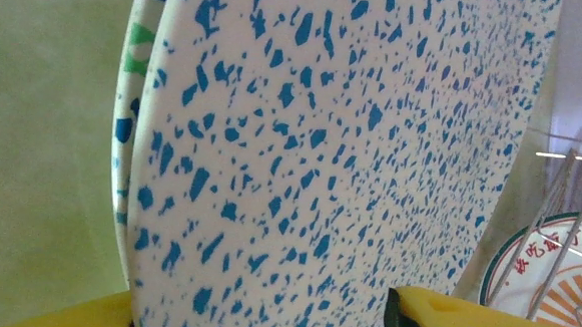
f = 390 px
The gripper's remaining advance to be level with the dish rack @ (563, 197) is 8.0 inches.
The lateral move that lines the hand up with the dish rack @ (563, 197) is 9.2 inches to the right.
Projected onto the approach axis, the distance from the fingertips to the white plate @ (330, 131) comes to 1.1 inches.
The lateral correction needed for the white plate @ (330, 131) is to the right.
